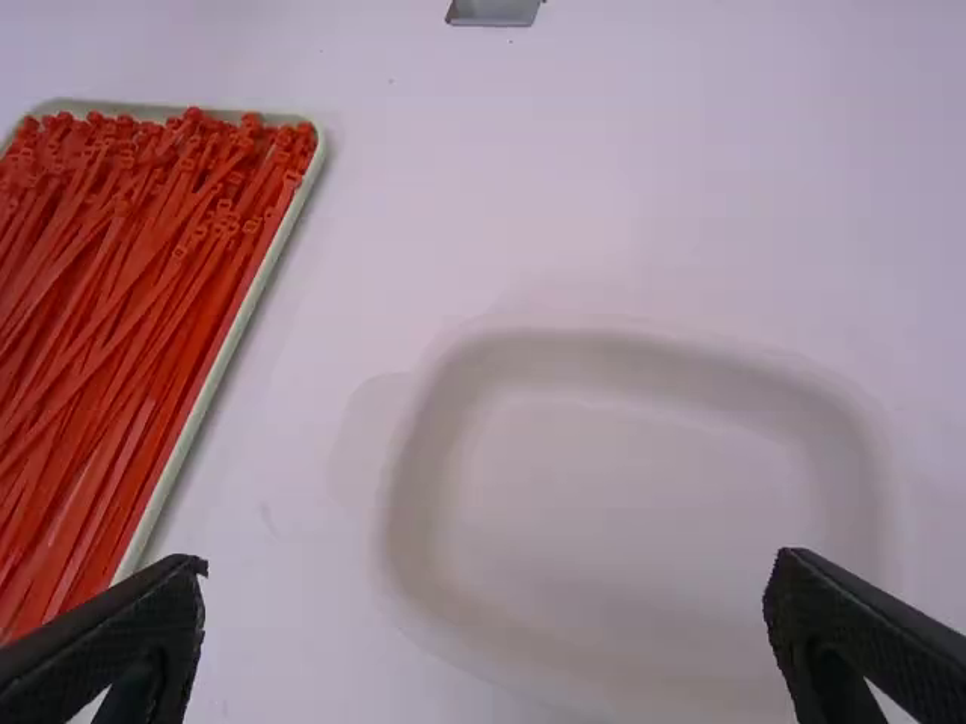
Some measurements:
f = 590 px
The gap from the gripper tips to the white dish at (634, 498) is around 177 mm.
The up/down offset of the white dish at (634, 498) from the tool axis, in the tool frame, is 91 mm down.
